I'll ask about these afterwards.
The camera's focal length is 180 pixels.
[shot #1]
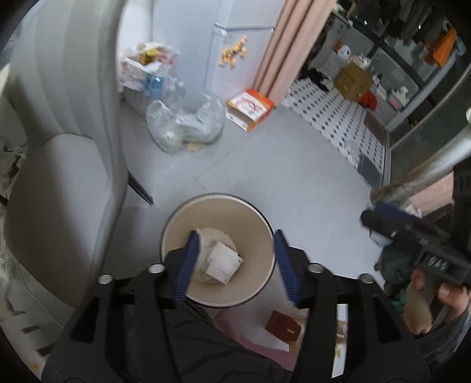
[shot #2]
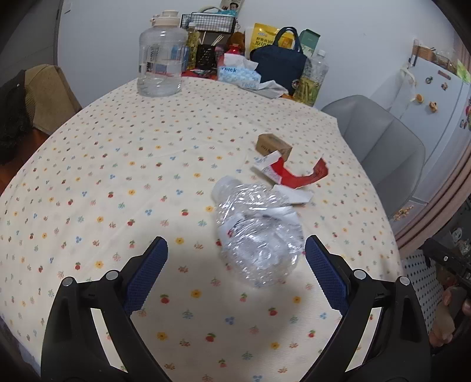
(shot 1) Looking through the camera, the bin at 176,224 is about 37 centimetres away.
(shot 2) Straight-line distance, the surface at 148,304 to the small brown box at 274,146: 24 centimetres.
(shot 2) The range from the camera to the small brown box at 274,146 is 25 centimetres.
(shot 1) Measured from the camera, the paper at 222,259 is 52 centimetres away.
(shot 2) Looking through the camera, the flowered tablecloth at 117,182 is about 18 centimetres away.
